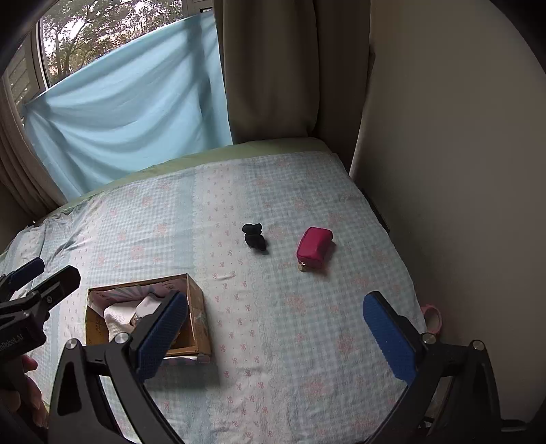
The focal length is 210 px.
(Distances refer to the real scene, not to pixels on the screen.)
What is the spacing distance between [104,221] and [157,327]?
0.83m

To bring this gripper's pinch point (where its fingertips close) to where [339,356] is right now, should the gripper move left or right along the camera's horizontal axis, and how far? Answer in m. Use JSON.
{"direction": "right", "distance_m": 0.141}

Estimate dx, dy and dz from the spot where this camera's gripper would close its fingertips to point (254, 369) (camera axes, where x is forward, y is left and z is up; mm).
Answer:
(246, 40, -251)

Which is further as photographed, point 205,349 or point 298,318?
point 298,318

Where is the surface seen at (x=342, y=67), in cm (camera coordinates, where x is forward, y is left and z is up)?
(58.1, -26.5, 63.4)

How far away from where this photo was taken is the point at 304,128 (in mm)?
819

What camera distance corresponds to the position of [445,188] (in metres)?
0.44

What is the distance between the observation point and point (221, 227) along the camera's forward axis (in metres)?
0.59

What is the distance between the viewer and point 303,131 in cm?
83.2

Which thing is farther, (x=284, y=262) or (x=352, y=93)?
(x=352, y=93)

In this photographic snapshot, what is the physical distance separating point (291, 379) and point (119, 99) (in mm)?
1266

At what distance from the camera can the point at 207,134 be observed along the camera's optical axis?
976 mm

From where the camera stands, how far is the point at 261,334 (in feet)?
1.38

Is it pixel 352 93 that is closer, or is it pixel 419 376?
pixel 419 376

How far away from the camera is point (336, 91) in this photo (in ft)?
2.19

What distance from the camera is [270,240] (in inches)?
21.99

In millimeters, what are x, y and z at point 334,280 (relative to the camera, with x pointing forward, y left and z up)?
(482, -147, -112)

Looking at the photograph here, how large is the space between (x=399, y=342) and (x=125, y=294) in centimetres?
55.8

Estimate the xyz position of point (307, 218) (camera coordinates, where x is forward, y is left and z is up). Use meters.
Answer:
(0.592, -0.099, 0.045)

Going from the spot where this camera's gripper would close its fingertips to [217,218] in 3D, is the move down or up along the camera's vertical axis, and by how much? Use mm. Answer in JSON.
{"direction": "up", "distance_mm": 82}

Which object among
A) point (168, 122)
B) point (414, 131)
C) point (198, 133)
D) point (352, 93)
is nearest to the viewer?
point (414, 131)

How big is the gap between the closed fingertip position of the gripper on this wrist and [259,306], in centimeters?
35.8

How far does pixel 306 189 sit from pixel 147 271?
0.54 meters

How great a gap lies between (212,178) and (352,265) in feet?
1.76

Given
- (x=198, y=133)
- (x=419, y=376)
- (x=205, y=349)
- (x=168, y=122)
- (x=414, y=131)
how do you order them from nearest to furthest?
(x=419, y=376) → (x=205, y=349) → (x=414, y=131) → (x=168, y=122) → (x=198, y=133)

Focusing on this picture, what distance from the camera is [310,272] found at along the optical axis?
0.50m

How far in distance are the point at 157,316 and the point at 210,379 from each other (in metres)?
0.40
